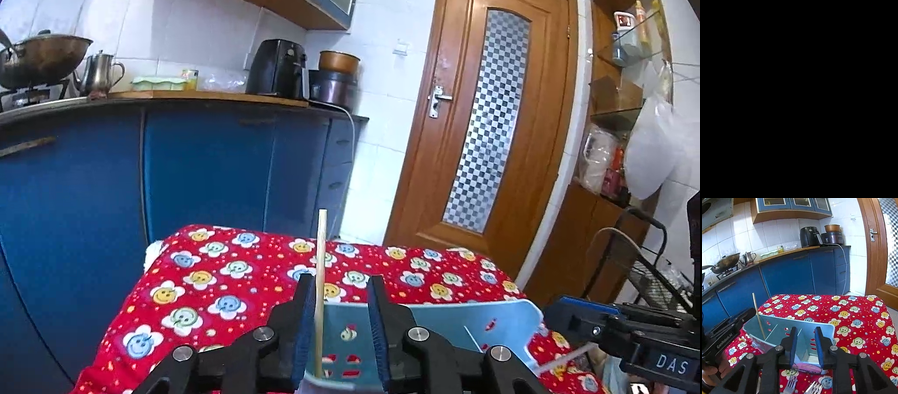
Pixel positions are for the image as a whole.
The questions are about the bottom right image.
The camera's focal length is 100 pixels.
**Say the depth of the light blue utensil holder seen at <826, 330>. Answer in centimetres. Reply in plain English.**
16.1 centimeters, roughly.

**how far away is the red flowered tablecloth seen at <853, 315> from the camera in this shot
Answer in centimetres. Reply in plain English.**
It's roughly 29.2 centimeters from the lens.

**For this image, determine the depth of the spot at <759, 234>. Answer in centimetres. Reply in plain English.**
96.4 centimeters from the camera.

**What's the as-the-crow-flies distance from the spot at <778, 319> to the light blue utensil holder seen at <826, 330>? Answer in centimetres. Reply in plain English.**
roughly 10.3 centimeters

